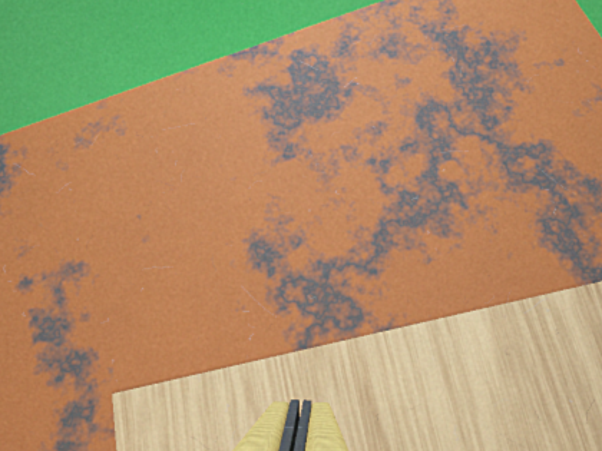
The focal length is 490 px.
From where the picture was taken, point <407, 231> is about 16 inches away.
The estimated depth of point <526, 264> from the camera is 15 inches.
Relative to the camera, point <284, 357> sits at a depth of 15 inches.
